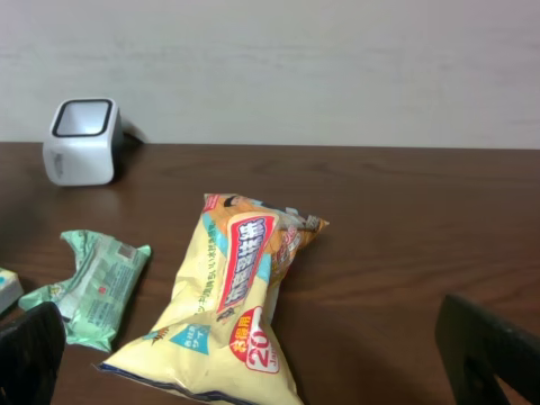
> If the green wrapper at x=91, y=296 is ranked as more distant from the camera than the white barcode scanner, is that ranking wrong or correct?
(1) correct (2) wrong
2
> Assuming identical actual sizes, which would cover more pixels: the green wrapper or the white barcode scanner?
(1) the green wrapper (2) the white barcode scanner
1
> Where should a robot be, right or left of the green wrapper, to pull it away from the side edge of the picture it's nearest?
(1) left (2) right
2
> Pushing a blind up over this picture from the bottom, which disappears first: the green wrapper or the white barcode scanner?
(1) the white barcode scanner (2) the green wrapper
2
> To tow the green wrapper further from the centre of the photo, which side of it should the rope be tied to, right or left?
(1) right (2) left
2
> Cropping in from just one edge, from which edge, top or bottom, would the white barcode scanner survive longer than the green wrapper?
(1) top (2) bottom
2
